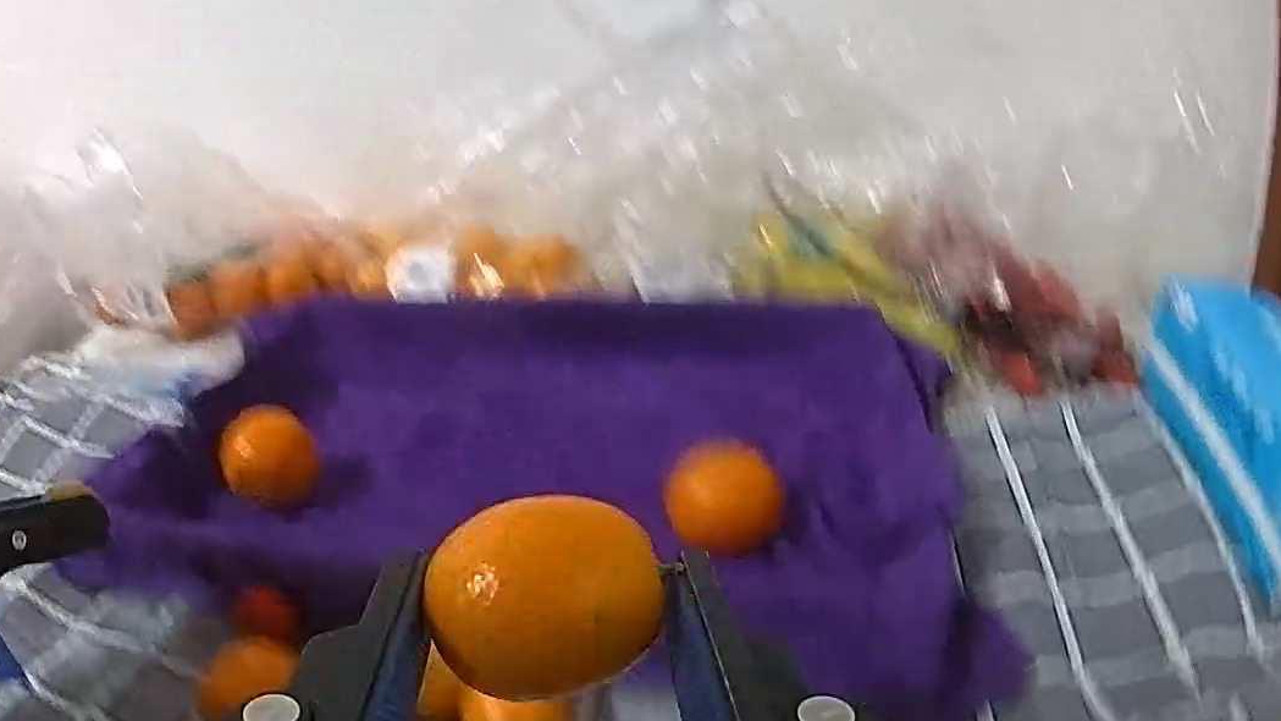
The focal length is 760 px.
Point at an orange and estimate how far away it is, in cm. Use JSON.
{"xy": [544, 594], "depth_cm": 10.5}
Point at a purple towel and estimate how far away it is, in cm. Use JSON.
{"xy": [442, 412], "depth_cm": 37.6}
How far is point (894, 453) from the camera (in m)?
0.262
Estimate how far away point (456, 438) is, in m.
0.355
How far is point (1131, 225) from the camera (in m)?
0.395
